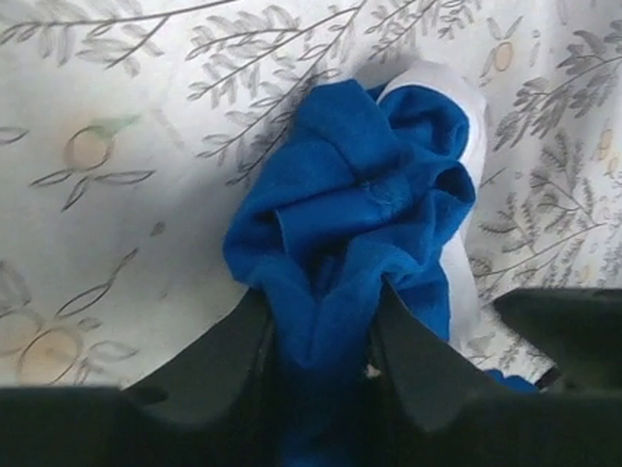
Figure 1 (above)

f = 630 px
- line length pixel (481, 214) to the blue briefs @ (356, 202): 9.8 cm.
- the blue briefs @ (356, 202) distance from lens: 12.8 cm.
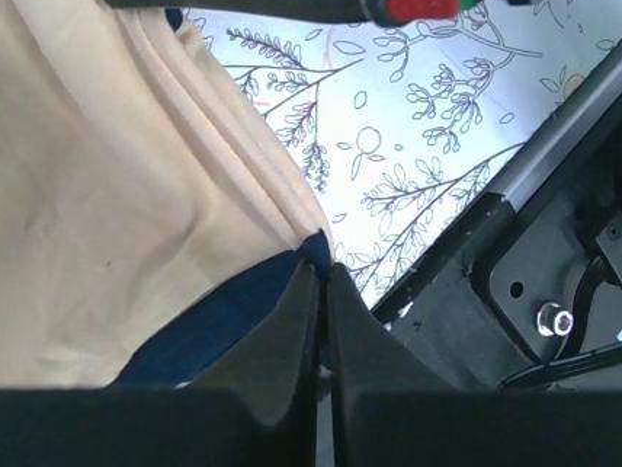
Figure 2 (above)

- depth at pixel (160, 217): 17.6 cm.
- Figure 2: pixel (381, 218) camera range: 21.5 cm.
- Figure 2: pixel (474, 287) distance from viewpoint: 23.2 cm.
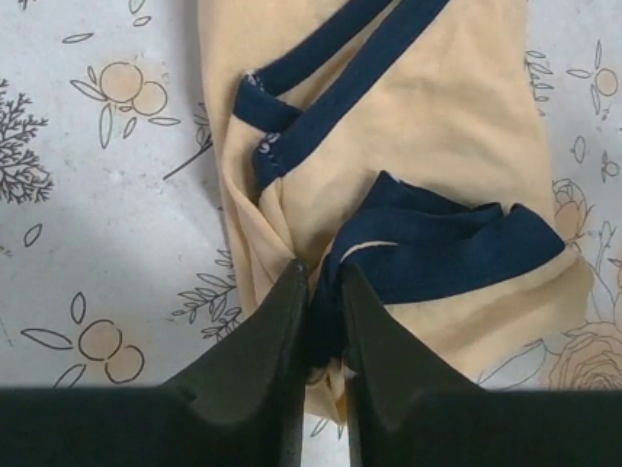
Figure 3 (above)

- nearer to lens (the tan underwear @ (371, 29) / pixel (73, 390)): Pixel (73, 390).
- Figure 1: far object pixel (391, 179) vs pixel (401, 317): Pixel (391, 179).
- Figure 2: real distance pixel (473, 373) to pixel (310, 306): 14.3 cm.
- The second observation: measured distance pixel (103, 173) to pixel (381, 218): 9.2 cm.
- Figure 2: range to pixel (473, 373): 23.8 cm.
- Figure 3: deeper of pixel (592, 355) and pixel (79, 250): Pixel (592, 355).
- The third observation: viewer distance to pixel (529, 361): 18.4 cm.
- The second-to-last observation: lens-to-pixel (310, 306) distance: 11.5 cm.
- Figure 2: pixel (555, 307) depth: 23.9 cm.
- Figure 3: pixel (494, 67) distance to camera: 15.9 cm.
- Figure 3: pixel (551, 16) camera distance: 18.9 cm.
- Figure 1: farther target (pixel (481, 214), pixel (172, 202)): Pixel (481, 214).
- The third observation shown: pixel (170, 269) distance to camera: 15.2 cm.
